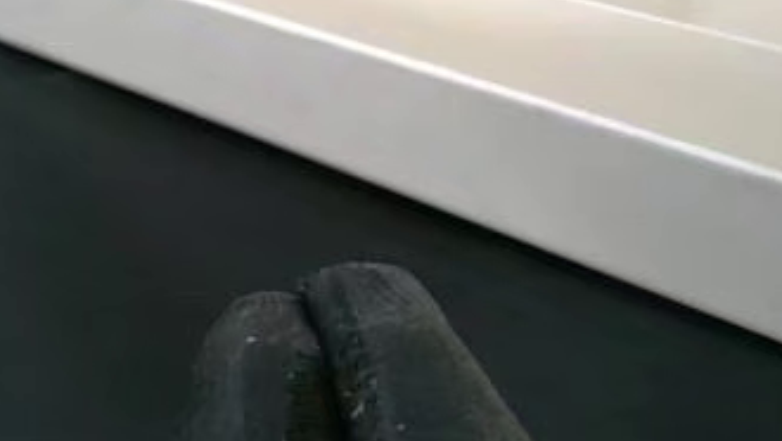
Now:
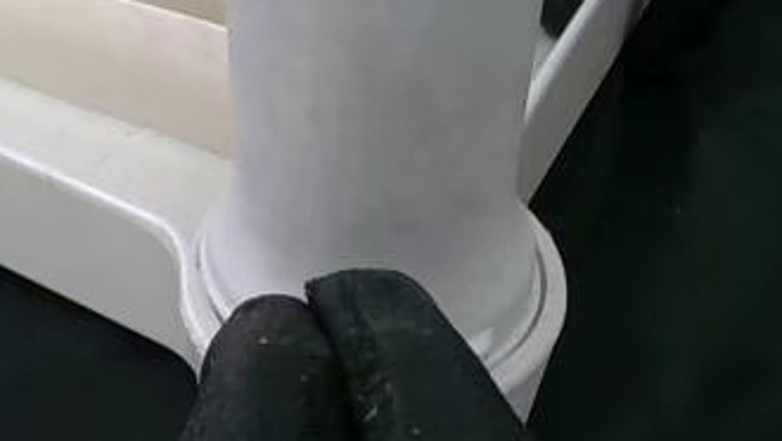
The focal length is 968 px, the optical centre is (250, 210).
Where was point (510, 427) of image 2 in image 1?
on the gripper
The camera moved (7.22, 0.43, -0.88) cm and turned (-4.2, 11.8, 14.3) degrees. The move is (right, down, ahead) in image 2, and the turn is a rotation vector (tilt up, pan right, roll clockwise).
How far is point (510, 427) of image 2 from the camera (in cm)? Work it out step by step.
Match in image 1: it moves with the camera, so can't triangulate
Depth by eye ≈ 6.9 cm
